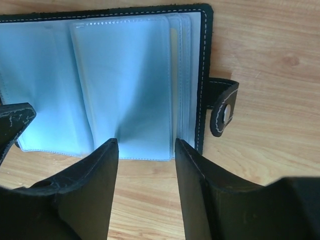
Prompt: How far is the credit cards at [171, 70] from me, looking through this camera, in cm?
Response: 12.9

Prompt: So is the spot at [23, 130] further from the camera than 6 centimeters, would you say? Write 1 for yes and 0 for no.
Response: 1

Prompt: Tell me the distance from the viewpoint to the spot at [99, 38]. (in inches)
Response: 4.9

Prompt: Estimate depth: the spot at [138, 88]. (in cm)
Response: 13.4

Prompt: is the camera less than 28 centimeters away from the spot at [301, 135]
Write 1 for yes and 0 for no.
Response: 1

